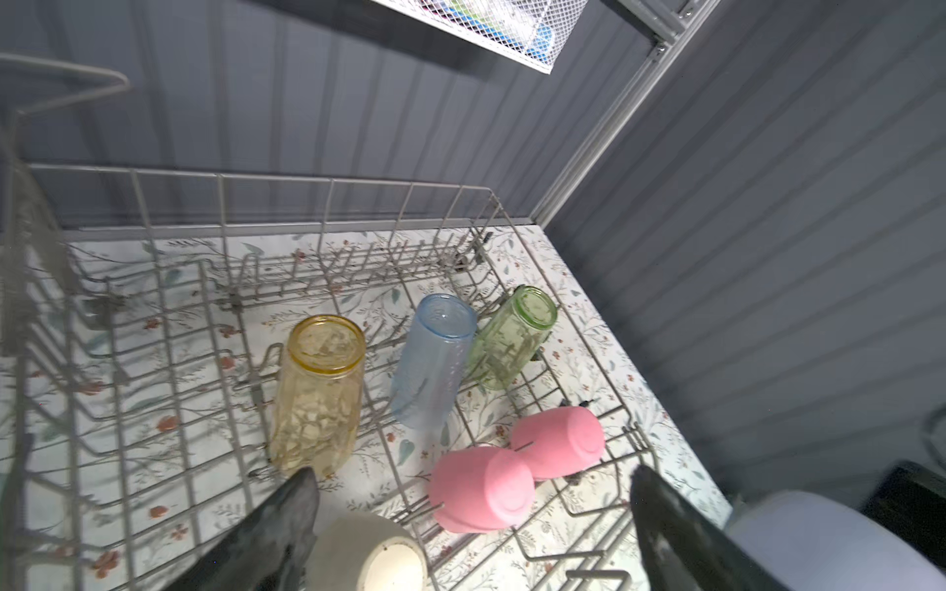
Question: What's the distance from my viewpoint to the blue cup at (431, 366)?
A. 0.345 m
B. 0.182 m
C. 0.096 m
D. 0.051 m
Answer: A.

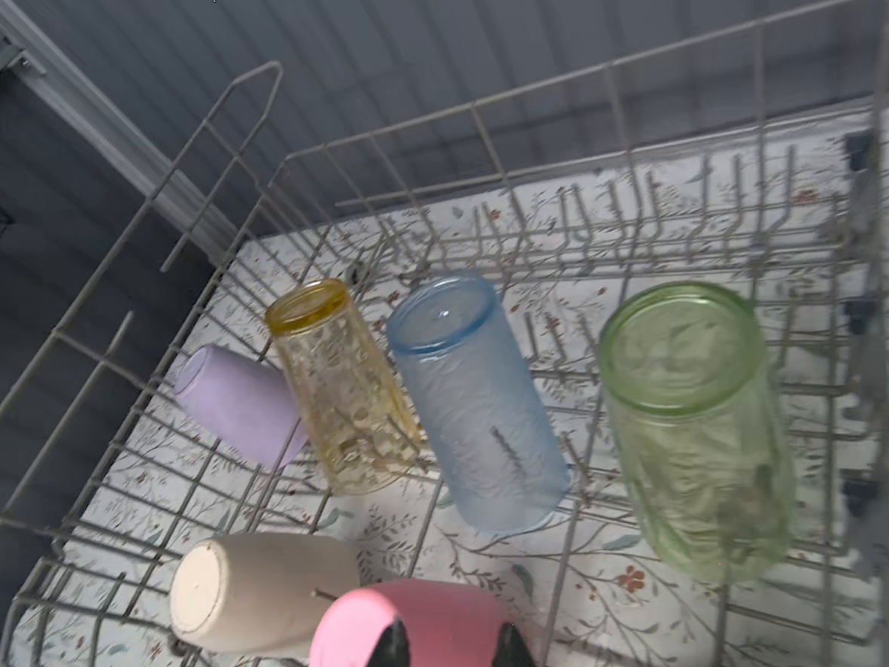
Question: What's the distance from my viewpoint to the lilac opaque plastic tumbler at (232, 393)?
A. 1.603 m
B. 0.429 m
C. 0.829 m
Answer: B.

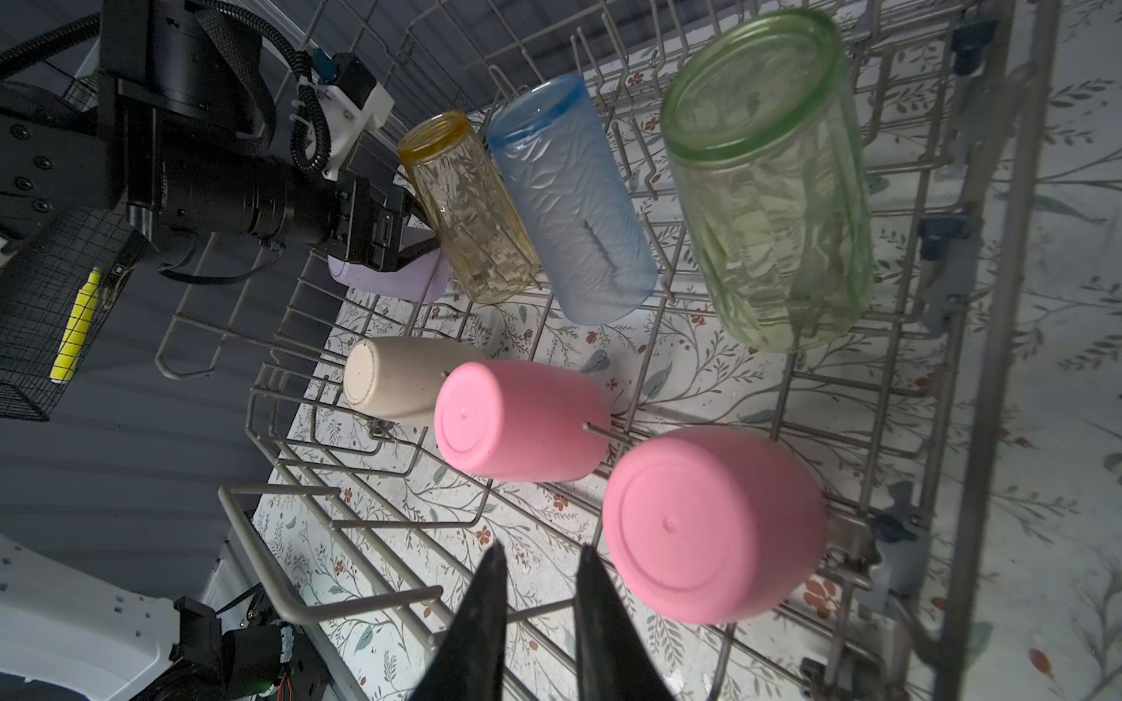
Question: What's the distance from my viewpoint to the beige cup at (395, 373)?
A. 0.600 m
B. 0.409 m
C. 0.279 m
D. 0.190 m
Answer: C.

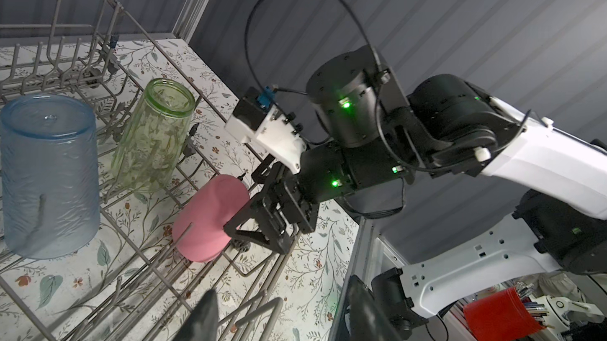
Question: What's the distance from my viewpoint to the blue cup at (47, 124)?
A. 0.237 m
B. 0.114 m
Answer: A.

